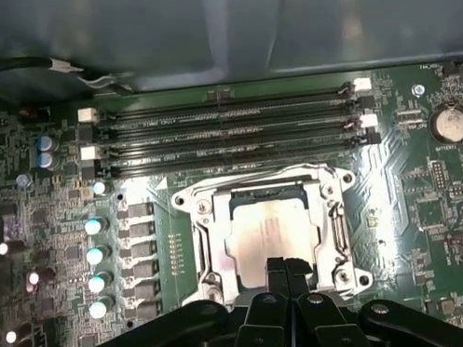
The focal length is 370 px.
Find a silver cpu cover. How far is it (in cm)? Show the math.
Position in the image: (215, 226)
Endpoints: (192, 243), (346, 228)
Apparent size = sqrt((346 - 192)^2 + (243 - 228)^2) = 155 px
Real size: about 8.3 cm
Distance = focal length * real size / apparent size = 370 * 8.3 / 155 = 19.8 cm
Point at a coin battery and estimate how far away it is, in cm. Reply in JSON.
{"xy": [450, 123], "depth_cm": 21.4}
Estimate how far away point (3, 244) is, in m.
0.18
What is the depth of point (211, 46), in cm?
17.0
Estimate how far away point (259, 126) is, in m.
0.21
